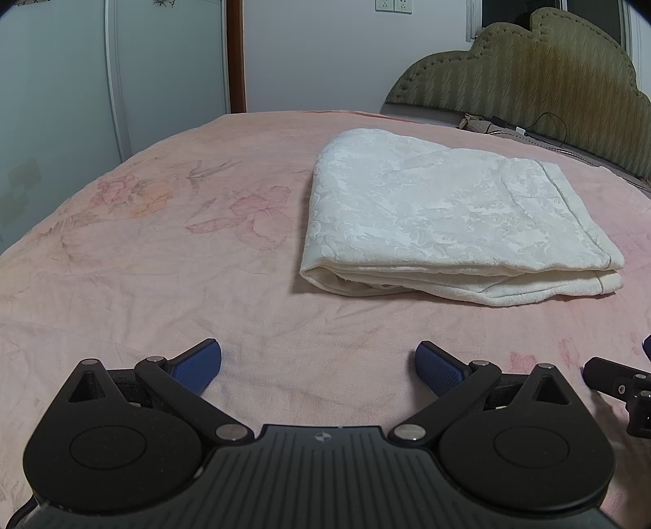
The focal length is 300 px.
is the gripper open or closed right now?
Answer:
the gripper is open, with its two fingers spread apart.
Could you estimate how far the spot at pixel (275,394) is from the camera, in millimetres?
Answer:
124 millimeters
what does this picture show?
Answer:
a black robot gripper in front of a folded white cloth on a bed with a pink floral sheet.
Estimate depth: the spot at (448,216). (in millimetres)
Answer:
209 millimeters
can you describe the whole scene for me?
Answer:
a folded white textured cloth lies on a bed covered with a pink floral sheet. a black gripper with blue pads is in the foreground, and part of another black device shows at the right edge. behind the bed there's a greenish scalloped headboard, a pale wall and frosted panels.
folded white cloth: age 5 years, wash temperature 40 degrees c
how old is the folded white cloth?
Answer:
5 years
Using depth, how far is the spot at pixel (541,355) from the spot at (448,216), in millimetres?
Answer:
120 millimeters
